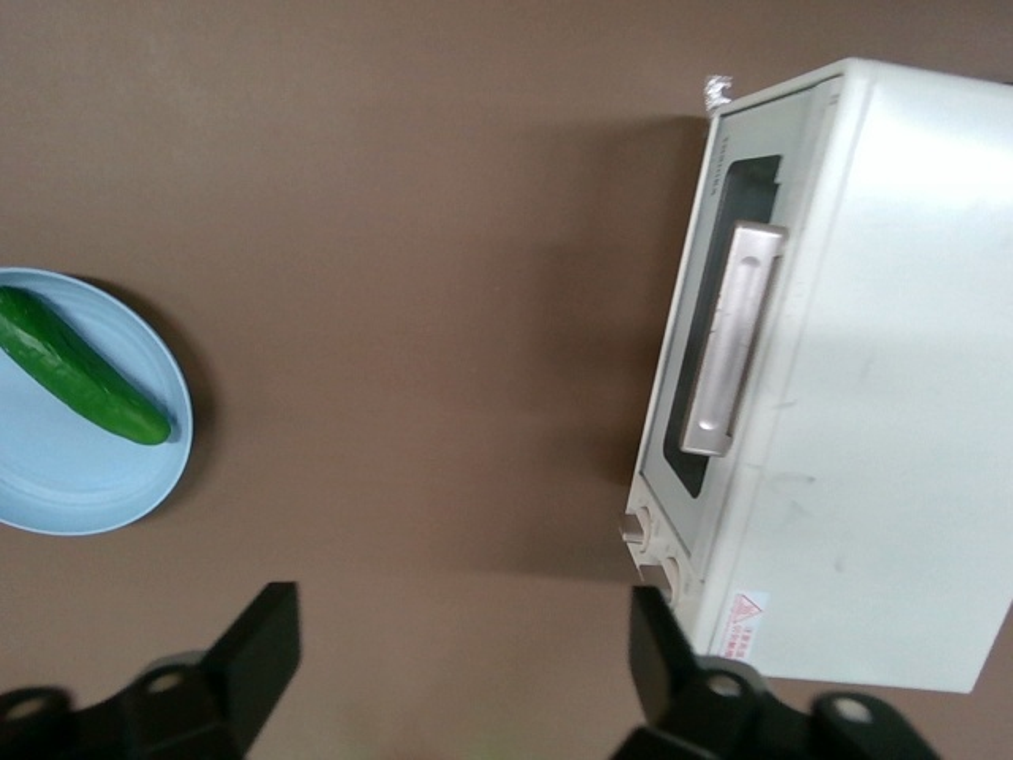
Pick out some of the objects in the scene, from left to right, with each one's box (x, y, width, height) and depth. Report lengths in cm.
- light blue plate: [0, 268, 193, 267], 52.1 cm
- green cucumber: [0, 287, 171, 158], 45.6 cm
- white toaster oven: [624, 60, 389, 632], 34.9 cm

